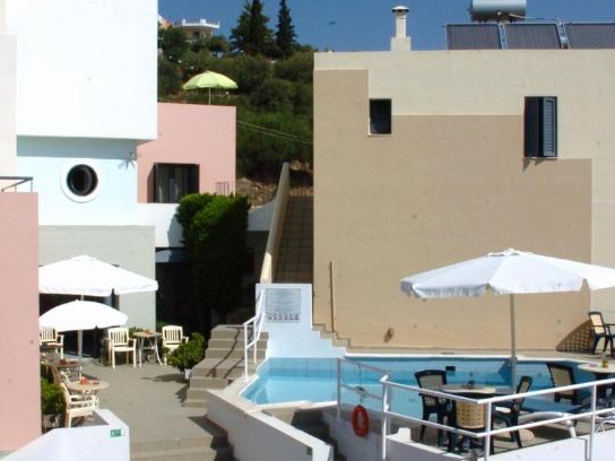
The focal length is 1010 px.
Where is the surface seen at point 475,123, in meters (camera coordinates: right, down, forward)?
(3.99, -2.54, 24.14)

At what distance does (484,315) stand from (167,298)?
8915mm

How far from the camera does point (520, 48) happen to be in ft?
81.9

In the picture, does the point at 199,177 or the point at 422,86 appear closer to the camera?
the point at 422,86

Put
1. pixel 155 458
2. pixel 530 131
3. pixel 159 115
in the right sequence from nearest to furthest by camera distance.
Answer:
1. pixel 155 458
2. pixel 530 131
3. pixel 159 115

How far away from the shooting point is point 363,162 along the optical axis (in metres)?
24.2

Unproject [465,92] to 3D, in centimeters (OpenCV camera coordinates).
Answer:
(376, -330, 2424)

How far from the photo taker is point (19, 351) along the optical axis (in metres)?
14.1

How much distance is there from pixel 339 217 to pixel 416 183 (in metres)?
2.00

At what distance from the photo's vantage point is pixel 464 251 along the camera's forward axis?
948 inches

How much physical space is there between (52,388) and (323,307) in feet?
32.7

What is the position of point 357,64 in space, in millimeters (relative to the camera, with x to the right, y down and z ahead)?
(1203, -3968, 24286)

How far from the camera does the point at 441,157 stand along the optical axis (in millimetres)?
24177

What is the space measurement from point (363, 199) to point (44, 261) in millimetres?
7614

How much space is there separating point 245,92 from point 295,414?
161ft

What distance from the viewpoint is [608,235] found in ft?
79.5

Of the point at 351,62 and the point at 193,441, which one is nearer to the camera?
the point at 193,441

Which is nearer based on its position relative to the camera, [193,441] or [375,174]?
[193,441]

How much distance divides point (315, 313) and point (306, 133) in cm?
2594

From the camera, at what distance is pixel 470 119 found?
24.1 metres

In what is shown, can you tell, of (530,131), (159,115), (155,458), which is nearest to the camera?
(155,458)

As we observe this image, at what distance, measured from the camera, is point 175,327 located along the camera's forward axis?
78.4ft

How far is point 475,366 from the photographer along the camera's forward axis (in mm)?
22444
